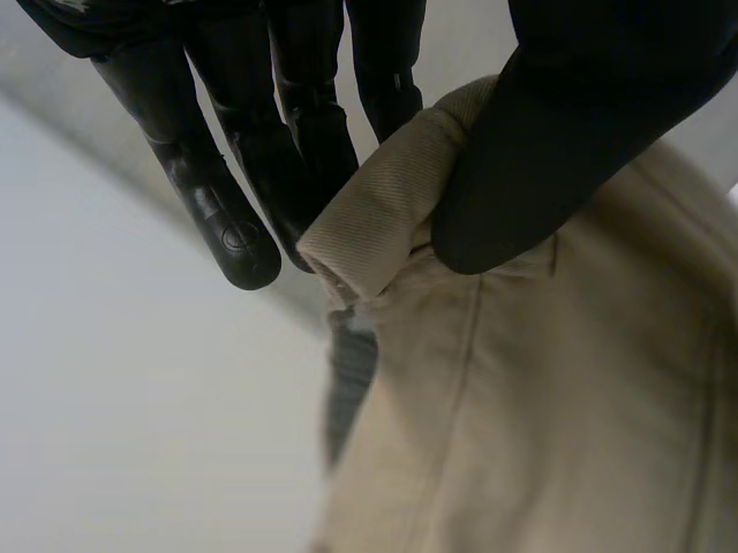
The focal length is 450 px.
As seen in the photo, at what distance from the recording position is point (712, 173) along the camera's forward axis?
56.3cm

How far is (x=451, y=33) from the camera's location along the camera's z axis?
1.844 feet

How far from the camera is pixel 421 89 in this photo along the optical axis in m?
0.583

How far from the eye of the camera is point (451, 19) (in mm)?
558

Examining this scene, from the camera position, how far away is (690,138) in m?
0.557

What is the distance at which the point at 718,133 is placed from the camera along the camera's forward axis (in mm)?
552
